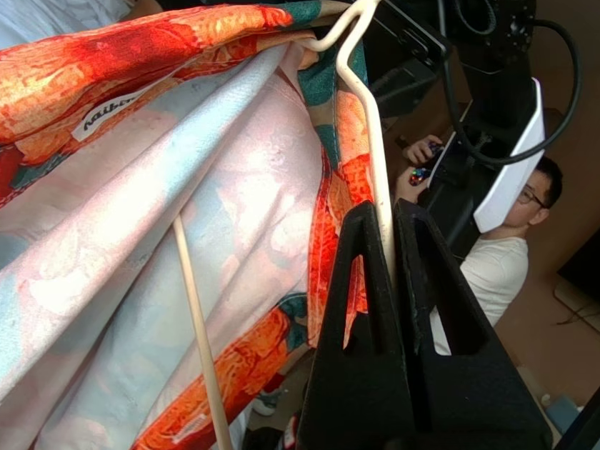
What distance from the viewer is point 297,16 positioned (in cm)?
16.2

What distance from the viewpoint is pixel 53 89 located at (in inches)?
5.52

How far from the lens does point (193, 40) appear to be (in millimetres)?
148

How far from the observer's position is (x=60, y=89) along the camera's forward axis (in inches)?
5.55

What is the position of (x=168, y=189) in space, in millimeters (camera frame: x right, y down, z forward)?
(-47, -13, 171)

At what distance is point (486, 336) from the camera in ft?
0.277

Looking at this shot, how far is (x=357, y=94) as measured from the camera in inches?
6.06

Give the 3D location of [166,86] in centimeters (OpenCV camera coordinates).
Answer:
(-4.4, -4.6, 15.9)

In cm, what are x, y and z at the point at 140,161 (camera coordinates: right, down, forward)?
(-5.7, -2.3, 17.2)

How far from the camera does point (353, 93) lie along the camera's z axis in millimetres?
158

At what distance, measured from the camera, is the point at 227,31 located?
0.486 feet

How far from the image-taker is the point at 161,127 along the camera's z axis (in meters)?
0.173
